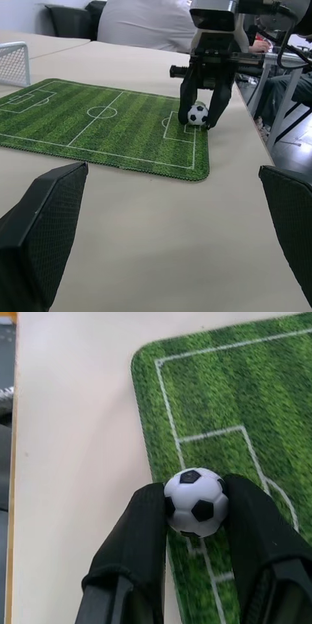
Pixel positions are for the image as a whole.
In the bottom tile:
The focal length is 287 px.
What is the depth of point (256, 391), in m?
0.134
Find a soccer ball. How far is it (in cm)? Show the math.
Location: (195, 501)
Edges: (192, 467), (201, 538)
Span in pixels = √((201 − 192)² + (538 − 467)²) = 72 px
Real span ≈ 2.2 cm
Depth = focal length × real span / span in pixels = 287 × 2.2 / 72 = 8.8 cm
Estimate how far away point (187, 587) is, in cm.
9.6
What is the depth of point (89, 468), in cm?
12.2
